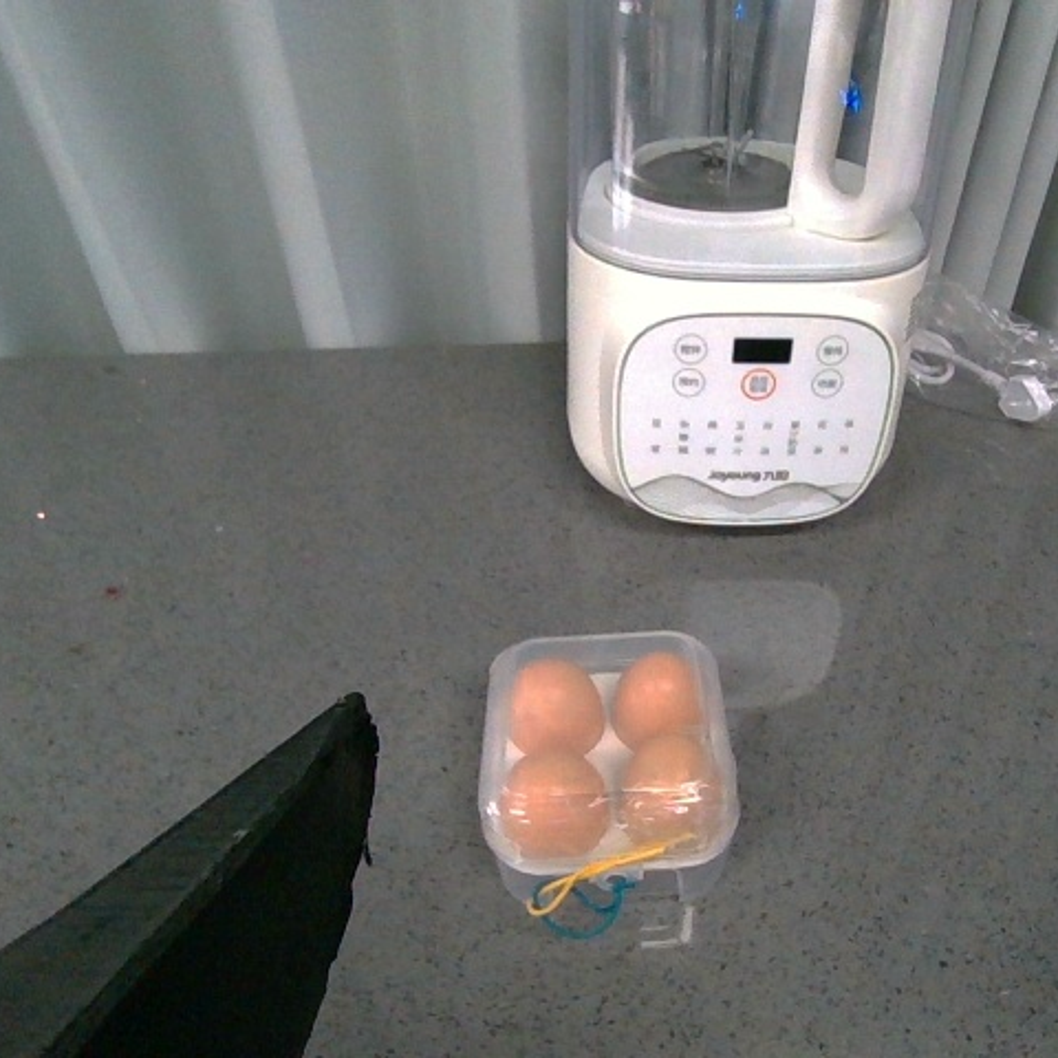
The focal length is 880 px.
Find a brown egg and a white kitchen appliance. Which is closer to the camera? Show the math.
Brown egg: pixel (558, 715), depth ≈ 35.8 cm
White kitchen appliance: pixel (750, 247), depth ≈ 45.8 cm
Comparison: 35.8 < 45.8
Closer: brown egg
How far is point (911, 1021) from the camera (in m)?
0.325
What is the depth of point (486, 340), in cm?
74.5
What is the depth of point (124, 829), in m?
0.378
